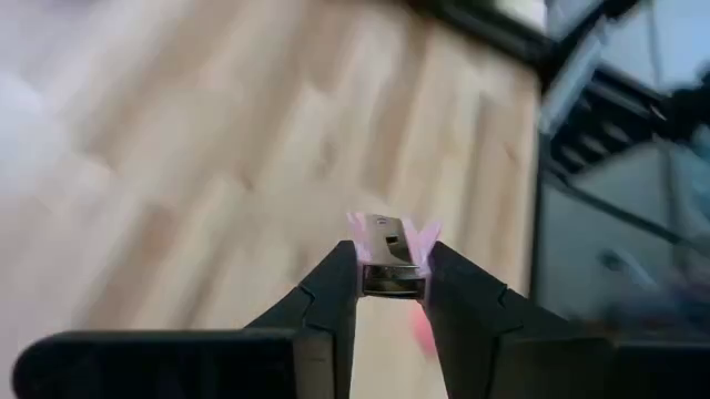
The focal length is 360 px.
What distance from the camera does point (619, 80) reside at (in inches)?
23.02

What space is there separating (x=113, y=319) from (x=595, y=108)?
701 mm

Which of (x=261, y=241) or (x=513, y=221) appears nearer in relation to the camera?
(x=261, y=241)

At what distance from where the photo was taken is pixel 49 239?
0.297 m

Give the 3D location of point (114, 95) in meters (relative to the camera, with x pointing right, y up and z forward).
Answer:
(-0.243, 0.107, 0.356)

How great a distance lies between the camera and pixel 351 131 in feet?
1.384

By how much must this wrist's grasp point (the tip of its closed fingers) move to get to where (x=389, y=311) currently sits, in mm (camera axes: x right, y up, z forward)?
(22, -90, 248)

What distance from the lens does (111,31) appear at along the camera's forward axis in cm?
38.0

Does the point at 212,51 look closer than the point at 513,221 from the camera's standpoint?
Yes

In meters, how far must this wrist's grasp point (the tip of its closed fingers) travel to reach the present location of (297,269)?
0.251

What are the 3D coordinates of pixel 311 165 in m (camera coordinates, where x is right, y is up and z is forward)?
(-0.050, 0.040, 0.391)

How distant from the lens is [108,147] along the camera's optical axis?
336 millimetres

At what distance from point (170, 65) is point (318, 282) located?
400mm

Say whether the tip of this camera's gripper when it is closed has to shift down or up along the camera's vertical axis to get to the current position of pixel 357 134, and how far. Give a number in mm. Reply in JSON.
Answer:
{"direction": "up", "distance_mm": 99}

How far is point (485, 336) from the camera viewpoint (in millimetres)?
64

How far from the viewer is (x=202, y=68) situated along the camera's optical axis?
0.396m

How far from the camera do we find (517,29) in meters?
0.562

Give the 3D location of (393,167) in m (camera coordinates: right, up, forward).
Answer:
(0.042, 0.041, 0.419)

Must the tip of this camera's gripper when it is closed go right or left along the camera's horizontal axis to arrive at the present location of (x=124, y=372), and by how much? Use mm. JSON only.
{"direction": "left", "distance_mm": 33}

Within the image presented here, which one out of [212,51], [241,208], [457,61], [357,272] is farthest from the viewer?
[457,61]

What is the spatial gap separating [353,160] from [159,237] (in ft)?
0.688

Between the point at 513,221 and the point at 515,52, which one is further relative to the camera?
the point at 515,52

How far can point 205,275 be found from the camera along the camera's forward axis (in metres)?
0.322

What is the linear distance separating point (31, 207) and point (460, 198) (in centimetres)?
42.1

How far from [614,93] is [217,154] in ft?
1.985

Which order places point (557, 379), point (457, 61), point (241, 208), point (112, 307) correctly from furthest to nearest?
point (457, 61), point (241, 208), point (112, 307), point (557, 379)

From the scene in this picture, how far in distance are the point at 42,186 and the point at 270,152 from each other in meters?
0.200
